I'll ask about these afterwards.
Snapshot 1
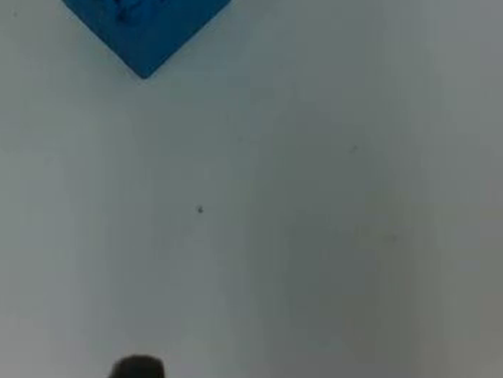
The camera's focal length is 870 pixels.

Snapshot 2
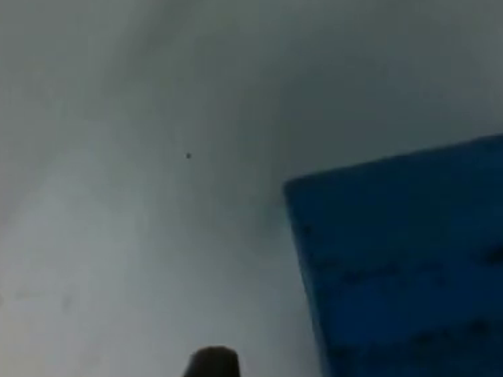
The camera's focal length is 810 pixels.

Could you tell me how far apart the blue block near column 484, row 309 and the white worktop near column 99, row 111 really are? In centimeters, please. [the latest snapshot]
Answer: They're about 8.5 centimeters apart.
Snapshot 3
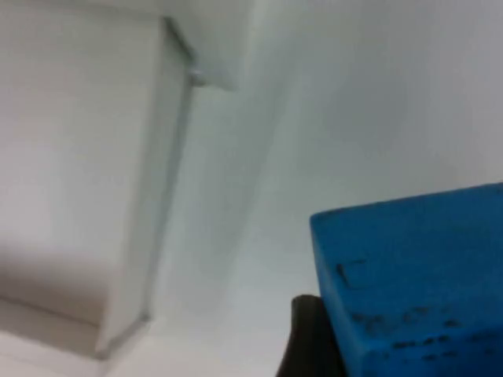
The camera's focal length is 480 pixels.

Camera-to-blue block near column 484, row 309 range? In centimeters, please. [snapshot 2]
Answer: Somewhere near 11.8 centimeters.
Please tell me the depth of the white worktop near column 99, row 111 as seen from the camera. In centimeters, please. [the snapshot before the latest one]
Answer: Somewhere near 16.3 centimeters.
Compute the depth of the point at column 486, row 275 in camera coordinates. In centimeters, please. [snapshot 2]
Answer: 11.7 centimeters from the camera.
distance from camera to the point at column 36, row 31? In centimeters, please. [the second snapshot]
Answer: The point at column 36, row 31 sits about 16.0 centimeters away.
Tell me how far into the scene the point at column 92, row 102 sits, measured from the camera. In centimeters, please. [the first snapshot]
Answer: Depth: 34.1 centimeters.
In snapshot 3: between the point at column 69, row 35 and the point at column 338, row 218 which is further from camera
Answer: the point at column 69, row 35
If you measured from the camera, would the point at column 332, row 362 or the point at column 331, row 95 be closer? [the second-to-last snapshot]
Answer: The point at column 332, row 362 is nearer.
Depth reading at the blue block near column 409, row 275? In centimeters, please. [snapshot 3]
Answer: Maybe 8.1 centimeters.
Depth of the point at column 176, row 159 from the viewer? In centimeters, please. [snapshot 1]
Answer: Roughly 33.7 centimeters from the viewpoint.
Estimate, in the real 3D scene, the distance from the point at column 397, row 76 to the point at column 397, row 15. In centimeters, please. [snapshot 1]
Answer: About 2.6 centimeters apart.
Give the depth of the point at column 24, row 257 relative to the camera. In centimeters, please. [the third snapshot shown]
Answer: That's 31.4 centimeters.
